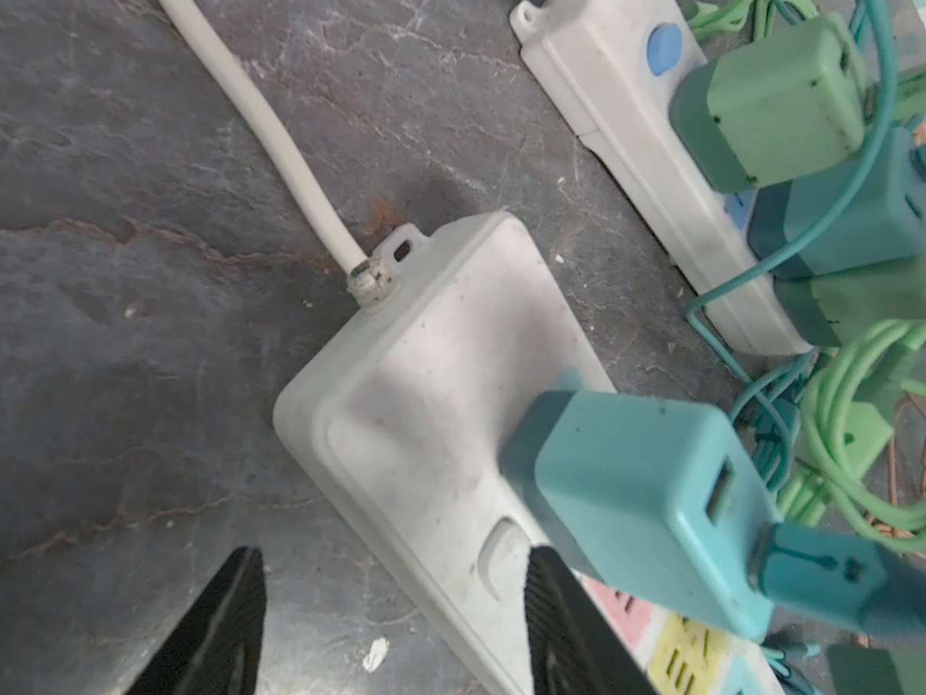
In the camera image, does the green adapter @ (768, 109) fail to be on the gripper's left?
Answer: yes
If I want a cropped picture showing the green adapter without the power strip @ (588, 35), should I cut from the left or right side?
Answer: left
